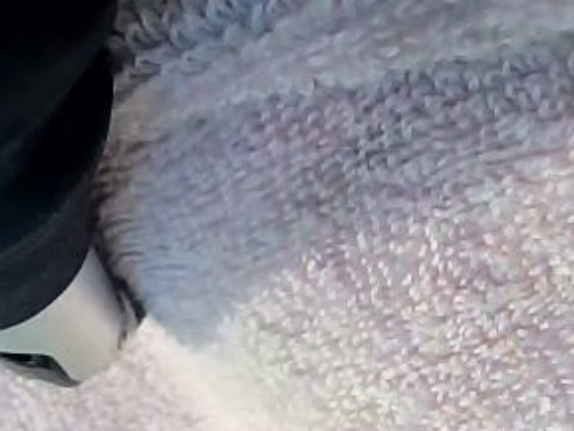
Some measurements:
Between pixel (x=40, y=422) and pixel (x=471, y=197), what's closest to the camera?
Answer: Pixel (x=471, y=197) is the nearer one.
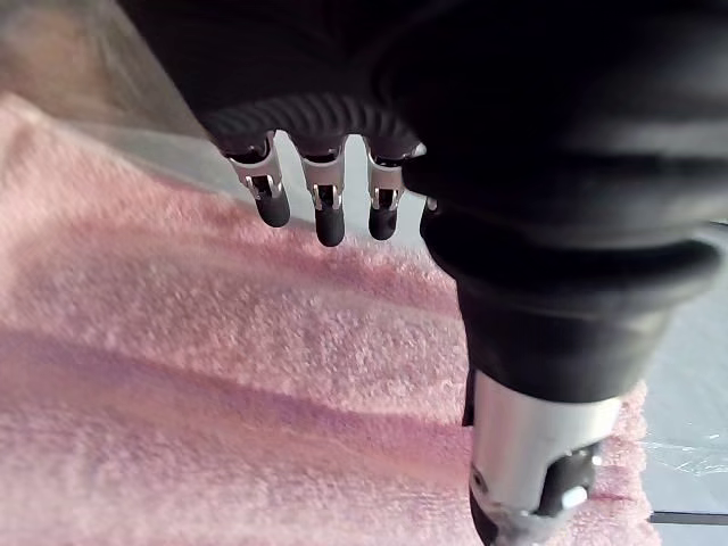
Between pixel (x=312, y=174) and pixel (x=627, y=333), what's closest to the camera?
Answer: Pixel (x=627, y=333) is the nearer one.
